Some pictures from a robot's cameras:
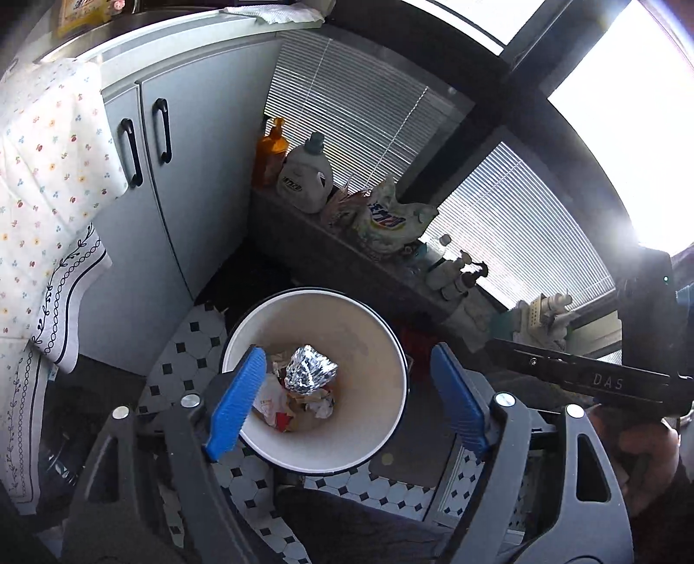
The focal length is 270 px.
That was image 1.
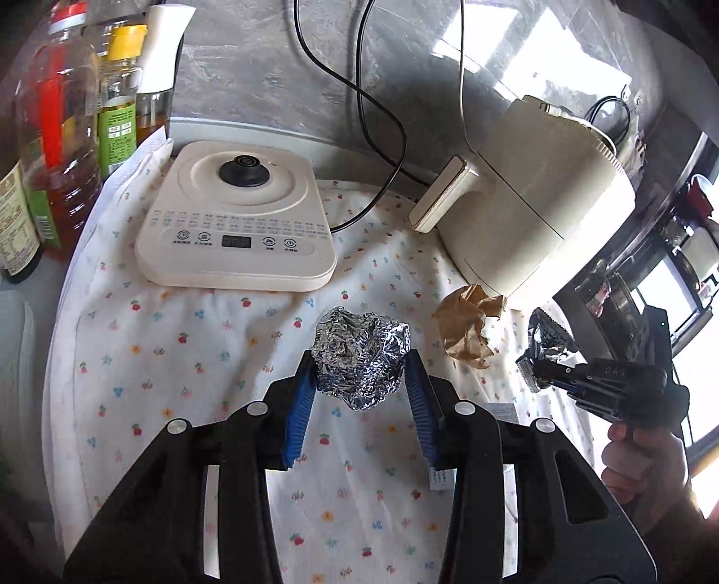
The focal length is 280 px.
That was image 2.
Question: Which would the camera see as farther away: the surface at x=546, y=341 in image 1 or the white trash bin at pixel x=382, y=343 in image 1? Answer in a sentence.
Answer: Of the two, the surface at x=546, y=341 in image 1 and the white trash bin at pixel x=382, y=343 in image 1, the farther is the surface at x=546, y=341 in image 1.

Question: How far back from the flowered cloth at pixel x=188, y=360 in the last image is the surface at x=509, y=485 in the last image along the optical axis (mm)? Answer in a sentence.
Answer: The distance from the camera to the surface at x=509, y=485 in the last image exceeds that to the flowered cloth at pixel x=188, y=360 in the last image by 24 millimetres.

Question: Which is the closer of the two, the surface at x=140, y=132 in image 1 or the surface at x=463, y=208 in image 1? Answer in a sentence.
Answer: Weighing the surface at x=140, y=132 in image 1 against the surface at x=463, y=208 in image 1 for camera distance, the nearer is the surface at x=140, y=132 in image 1.

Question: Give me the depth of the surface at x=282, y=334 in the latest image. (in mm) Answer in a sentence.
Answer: In camera coordinates, the surface at x=282, y=334 in the latest image has a depth of 189 millimetres.

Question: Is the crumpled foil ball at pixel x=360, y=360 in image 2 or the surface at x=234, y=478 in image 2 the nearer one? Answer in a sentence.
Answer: Of the crumpled foil ball at pixel x=360, y=360 in image 2 and the surface at x=234, y=478 in image 2, the camera is closer to the surface at x=234, y=478 in image 2.

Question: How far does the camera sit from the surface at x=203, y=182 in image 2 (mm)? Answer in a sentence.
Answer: The distance between the camera and the surface at x=203, y=182 in image 2 comes out to 231 millimetres.

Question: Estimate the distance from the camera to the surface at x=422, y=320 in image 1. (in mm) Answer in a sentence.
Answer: As far as I can tell, the surface at x=422, y=320 in image 1 is 958 millimetres from the camera.

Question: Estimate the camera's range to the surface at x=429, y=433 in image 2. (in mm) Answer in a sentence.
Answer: The distance between the lens and the surface at x=429, y=433 in image 2 is 72 millimetres.

